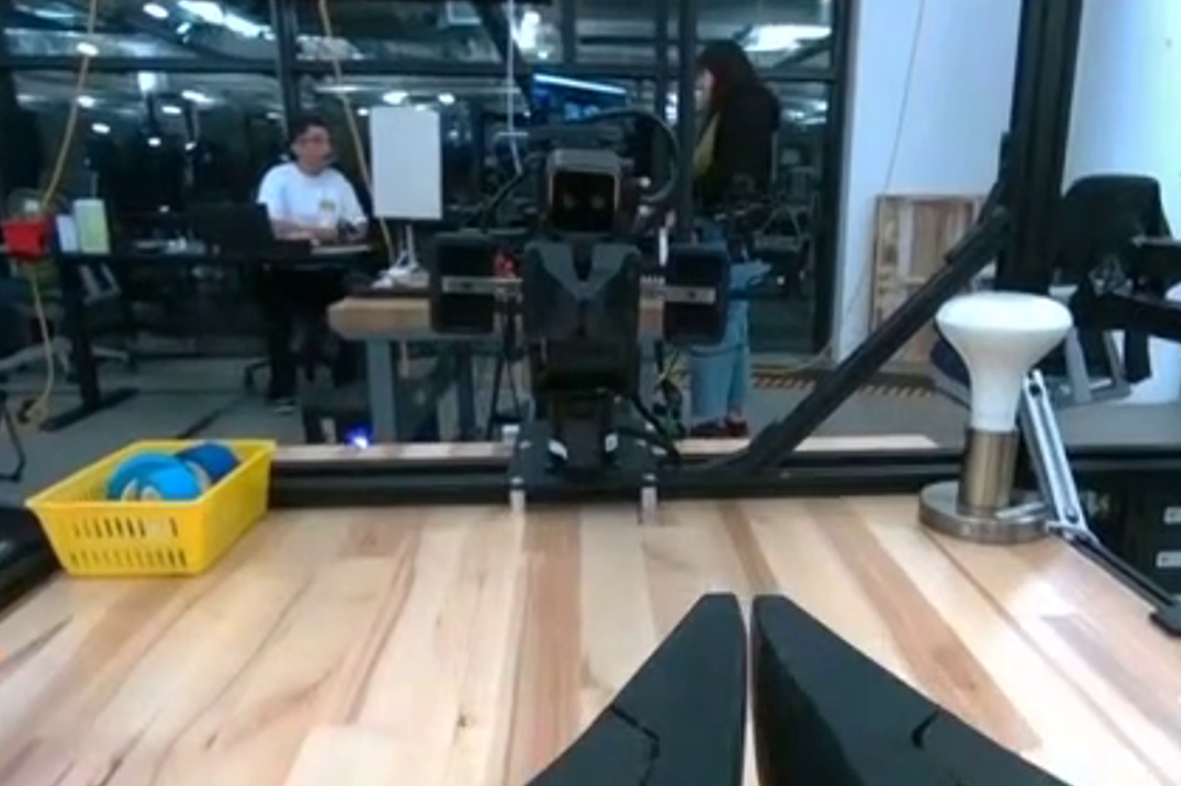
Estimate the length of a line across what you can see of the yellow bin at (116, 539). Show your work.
Actual span ≈ 15.5 cm
Edges: (32, 508), (266, 508)
Span in pixels = 266 − 32 = 234 px
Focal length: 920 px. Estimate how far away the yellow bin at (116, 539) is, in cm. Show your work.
Distance = focal length × actual span ÷ span in pixels = 920 × 15.5 ÷ 234 = 60.9 cm
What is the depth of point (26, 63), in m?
4.169
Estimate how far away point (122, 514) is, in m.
0.587
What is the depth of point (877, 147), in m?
4.653
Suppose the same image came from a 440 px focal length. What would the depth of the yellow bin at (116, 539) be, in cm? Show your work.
Distance = focal length × actual span ÷ span in pixels = 440 × 15.5 ÷ 234 = 29.1 cm
